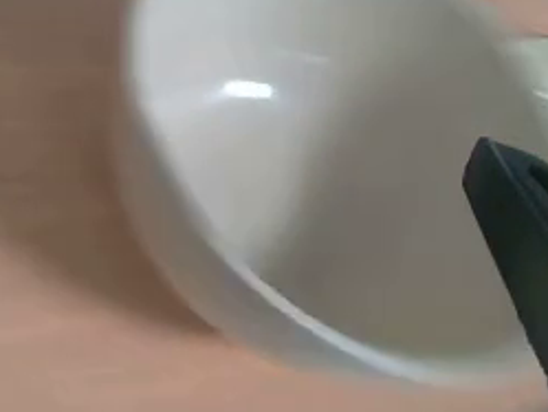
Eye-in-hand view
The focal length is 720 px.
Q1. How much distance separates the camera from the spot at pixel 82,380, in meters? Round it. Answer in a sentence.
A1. From the viewpoint of this photo, the spot at pixel 82,380 is 0.22m away.

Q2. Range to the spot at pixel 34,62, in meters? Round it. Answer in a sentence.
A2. The spot at pixel 34,62 lies at roughly 0.25m from the camera.

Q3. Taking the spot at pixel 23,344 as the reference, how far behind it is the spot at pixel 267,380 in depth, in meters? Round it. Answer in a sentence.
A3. Along the viewing axis, the spot at pixel 267,380 lies beyond the spot at pixel 23,344 by 0.04m.

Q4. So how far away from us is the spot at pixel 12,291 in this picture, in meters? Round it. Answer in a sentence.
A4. Along the camera's viewing axis, the spot at pixel 12,291 is 0.22m out.

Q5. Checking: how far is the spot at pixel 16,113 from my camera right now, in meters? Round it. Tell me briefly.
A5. The scene depth at the spot at pixel 16,113 is 0.24m.

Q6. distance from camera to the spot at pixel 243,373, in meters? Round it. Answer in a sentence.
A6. The camera sees the spot at pixel 243,373 at a depth of 0.25m.

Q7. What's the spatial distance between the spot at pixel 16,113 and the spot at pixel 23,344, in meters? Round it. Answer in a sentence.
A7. In the real scene, the spot at pixel 16,113 and the spot at pixel 23,344 are separated by 0.08m, point to point.

